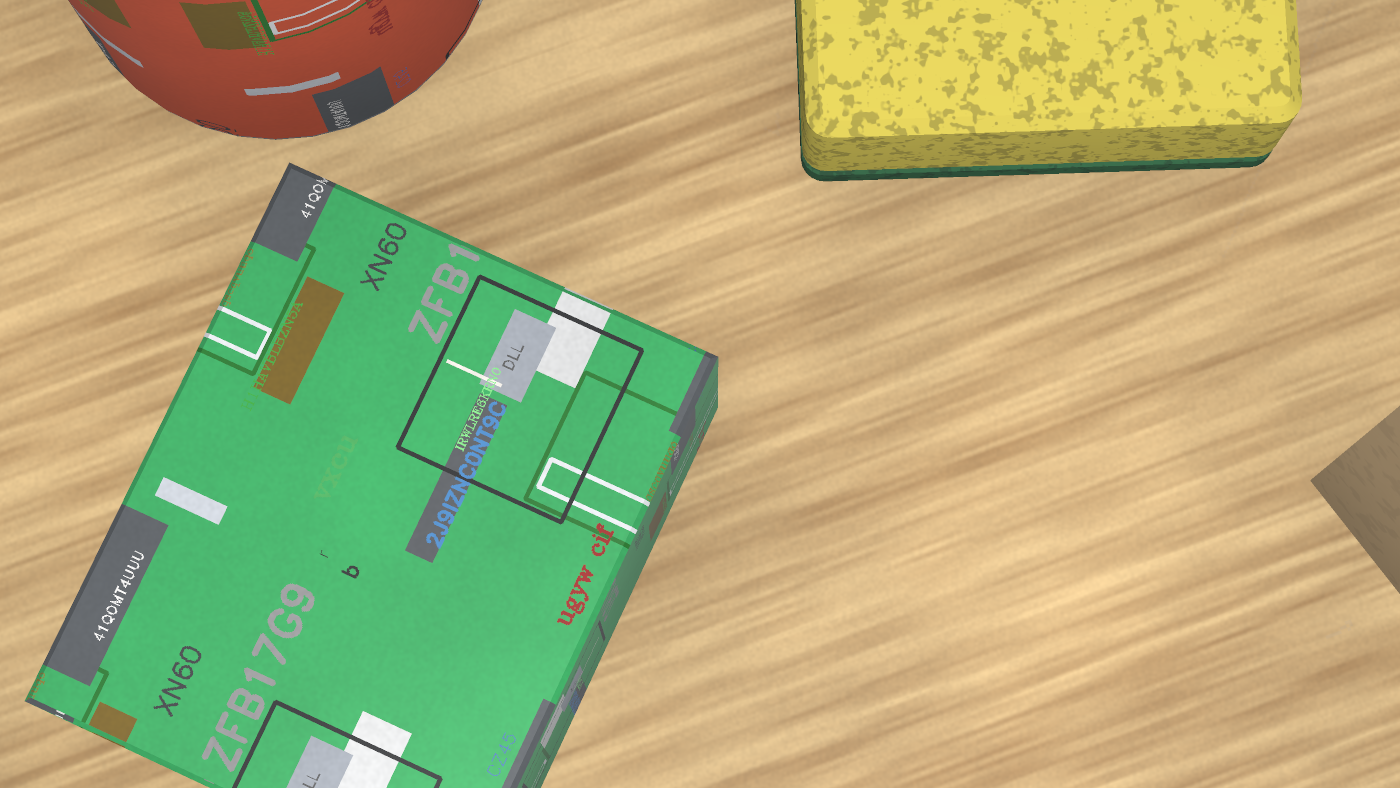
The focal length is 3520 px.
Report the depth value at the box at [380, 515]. approx. 48.3 cm
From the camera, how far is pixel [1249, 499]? approx. 52.9 cm
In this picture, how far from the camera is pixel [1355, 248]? approx. 53.5 cm
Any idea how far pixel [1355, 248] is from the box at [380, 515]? approx. 15.8 cm
